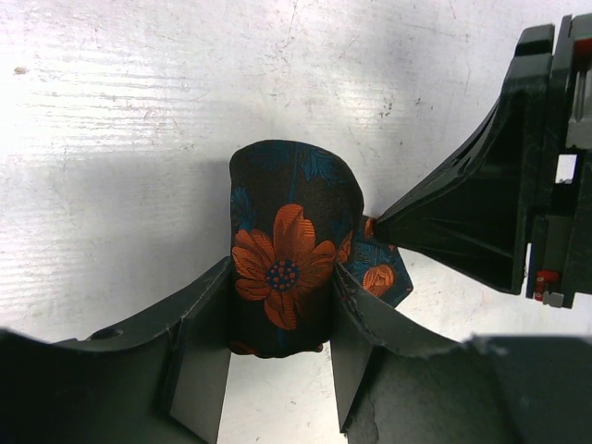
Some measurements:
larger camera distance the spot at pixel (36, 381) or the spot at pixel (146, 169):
The spot at pixel (146, 169)
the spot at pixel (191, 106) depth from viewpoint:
16.4 cm
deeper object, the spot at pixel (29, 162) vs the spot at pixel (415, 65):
The spot at pixel (415, 65)
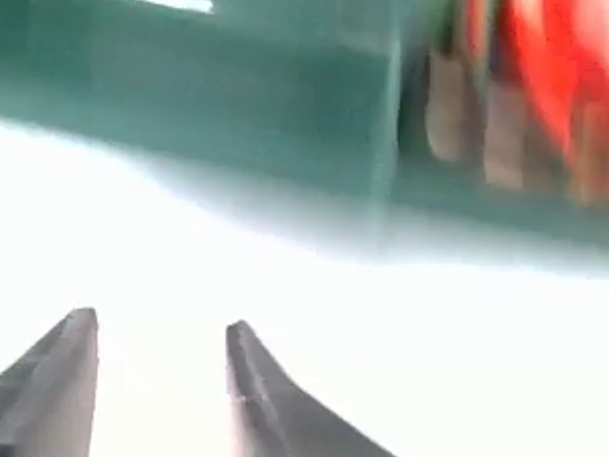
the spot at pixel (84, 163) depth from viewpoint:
16.3 cm
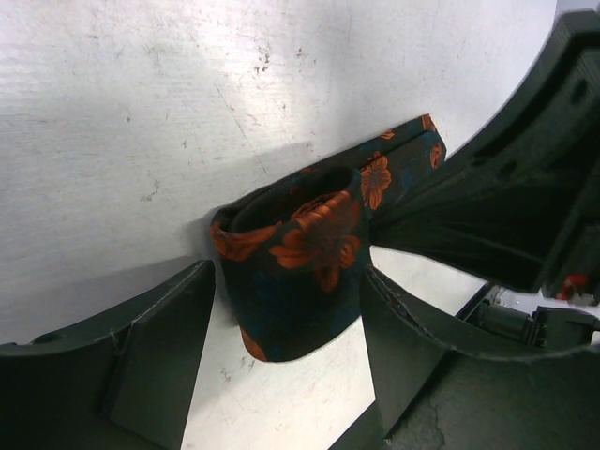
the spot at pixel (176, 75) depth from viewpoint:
13.9 cm
